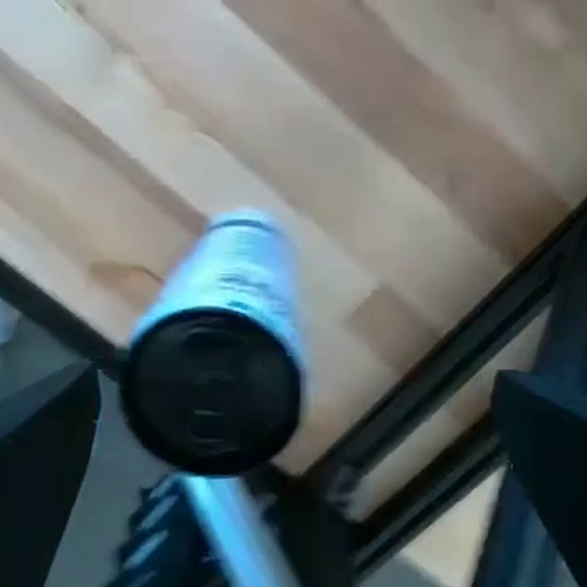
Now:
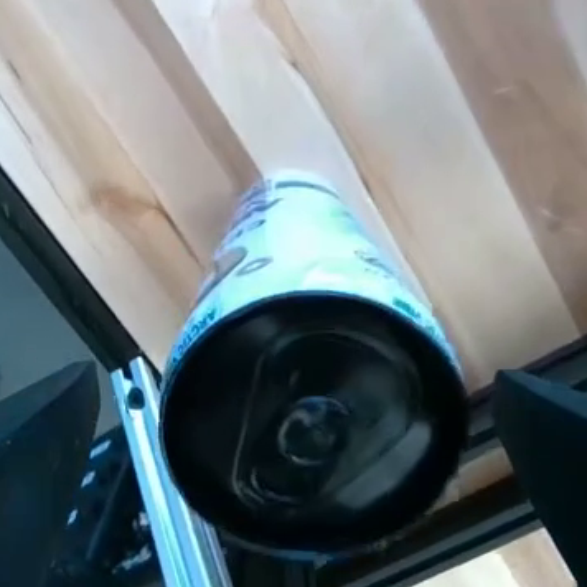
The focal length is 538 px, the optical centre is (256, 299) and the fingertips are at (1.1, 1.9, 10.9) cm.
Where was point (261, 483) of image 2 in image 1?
[192, 433]
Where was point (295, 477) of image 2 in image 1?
[211, 425]
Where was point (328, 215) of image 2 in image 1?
[230, 246]
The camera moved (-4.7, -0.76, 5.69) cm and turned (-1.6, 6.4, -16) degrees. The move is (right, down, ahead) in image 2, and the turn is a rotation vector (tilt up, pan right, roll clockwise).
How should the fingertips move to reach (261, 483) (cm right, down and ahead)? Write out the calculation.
Match in image 1: (192, 433)
Lens distortion: small
Corrected for the turn = (192, 433) rotated by (1.6, -6.4, 16) degrees = (98, 389)
Shift in x = 98 - 261 = -163 px
Pixels from centre = 98 - 256 = -158 px
Depth = (focal length * move right - pixels from centre * move ahead) / shift = (538 * (-4.7) - (-158) * 5.69) / (-163) = (-2528.6 - (-899.02)) / (-163) = -1629.58 / (-163) = 10.0 cm
Right of the camera = (x - centre x) * depth / focal length = (261 - 256) * 10.0 / 538 = 0.1 cm
Down from the camera = (y - centre y) * depth / focal length = (483 - 299) * 10.0 / 538 = 3.4 cm
Offset = (right, down, depth) - fingertips = (0.1, 3.4, 10.0) - (1.1, 1.9, 10.9) = (-1.0, 1.5, -0.9) cm
Between the fingers? maybe
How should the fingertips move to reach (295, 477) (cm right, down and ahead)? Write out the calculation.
Match in image 1: (211, 425)
Lens distortion: small
Corrected for the turn = (211, 425) rotated by (1.6, -6.4, 16) degrees = (119, 386)
Shift in x = 119 - 295 = -176 px
Pixels from centre = 119 - 256 = -137 px
Depth = (focal length * move right - pixels from centre * move ahead) / shift = (538 * (-4.7) - (-137) * 5.69) / (-176) = (-2528.6 - (-779.53)) / (-176) = -1749.07 / (-176) = 9.9 cm
Right of the camera = (x - centre x) * depth / focal length = (295 - 256) * 9.9 / 538 = 0.7 cm
Down from the camera = (y - centre y) * depth / focal length = (477 - 299) * 9.9 / 538 = 3.3 cm
Offset = (right, down, depth) - fingertips = (0.7, 3.3, 9.9) - (1.1, 1.9, 10.9) = (-0.4, 1.4, -1.0) cm
Between the fingers? maybe
